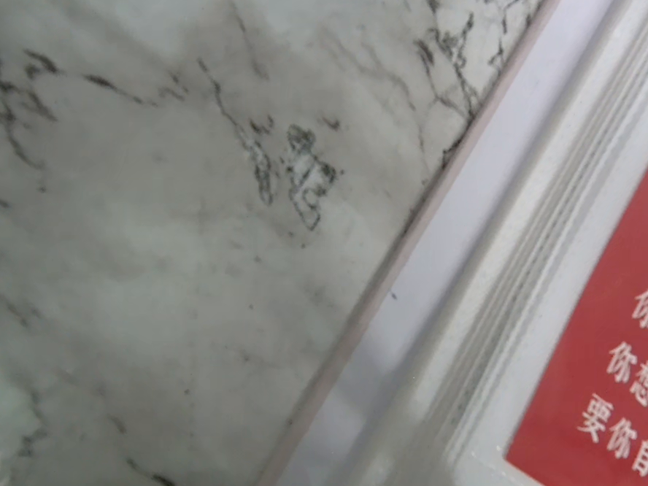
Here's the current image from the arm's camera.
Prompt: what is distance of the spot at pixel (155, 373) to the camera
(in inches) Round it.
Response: 4 inches

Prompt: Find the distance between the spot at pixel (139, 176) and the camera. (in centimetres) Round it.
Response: 9 centimetres

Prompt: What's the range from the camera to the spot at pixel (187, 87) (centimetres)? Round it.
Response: 10 centimetres

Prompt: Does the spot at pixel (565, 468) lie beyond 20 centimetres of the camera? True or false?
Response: false

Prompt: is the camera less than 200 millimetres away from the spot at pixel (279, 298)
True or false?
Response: true

